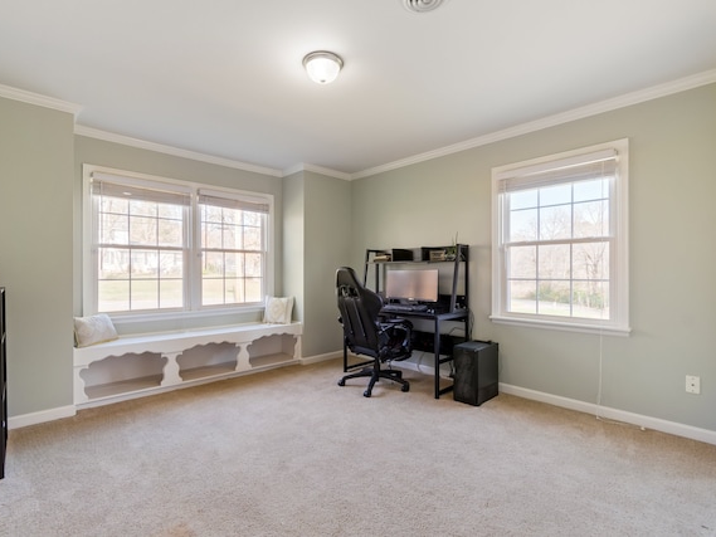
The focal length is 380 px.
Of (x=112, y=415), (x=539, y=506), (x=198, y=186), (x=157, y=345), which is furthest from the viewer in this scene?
(x=198, y=186)

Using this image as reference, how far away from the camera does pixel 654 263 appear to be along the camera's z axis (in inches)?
111

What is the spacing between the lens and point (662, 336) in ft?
9.21

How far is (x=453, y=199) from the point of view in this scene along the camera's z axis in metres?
4.02

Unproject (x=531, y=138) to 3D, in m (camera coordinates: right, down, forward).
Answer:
(1.54, -1.15, 3.46)

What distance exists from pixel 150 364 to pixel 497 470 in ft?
11.0

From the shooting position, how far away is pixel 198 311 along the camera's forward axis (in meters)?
4.16

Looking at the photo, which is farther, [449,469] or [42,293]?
[42,293]

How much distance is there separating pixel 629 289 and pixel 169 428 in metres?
3.56

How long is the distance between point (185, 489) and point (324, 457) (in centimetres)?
80

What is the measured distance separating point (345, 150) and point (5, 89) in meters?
2.80

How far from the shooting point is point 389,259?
14.5ft

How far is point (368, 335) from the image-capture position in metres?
3.59

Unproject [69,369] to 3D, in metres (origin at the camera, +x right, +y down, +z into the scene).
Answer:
(-2.26, 0.79, 2.91)

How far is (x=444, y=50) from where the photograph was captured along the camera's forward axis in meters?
2.28

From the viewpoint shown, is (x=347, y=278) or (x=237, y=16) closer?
(x=237, y=16)

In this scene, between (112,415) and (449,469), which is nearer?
(449,469)

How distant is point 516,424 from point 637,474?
31.1 inches

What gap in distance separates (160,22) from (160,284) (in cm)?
266

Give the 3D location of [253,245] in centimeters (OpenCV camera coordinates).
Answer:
(-130, -28, 469)

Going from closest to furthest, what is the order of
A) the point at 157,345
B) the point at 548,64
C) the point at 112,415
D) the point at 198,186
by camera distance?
1. the point at 548,64
2. the point at 112,415
3. the point at 157,345
4. the point at 198,186

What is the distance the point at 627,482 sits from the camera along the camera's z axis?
2.14 m

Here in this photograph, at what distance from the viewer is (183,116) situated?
124 inches
